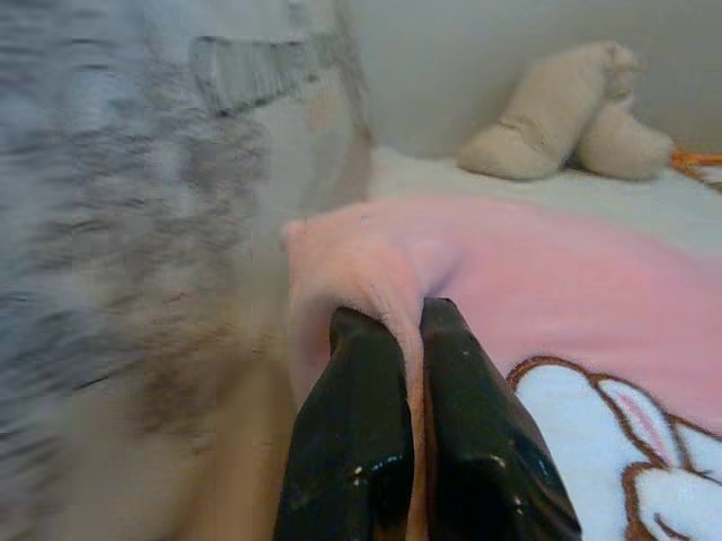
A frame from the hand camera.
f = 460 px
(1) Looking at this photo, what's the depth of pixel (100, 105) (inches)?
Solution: 7.7
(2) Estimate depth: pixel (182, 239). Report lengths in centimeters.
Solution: 25.1
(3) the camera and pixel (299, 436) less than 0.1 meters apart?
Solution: yes
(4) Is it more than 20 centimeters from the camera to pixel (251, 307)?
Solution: yes
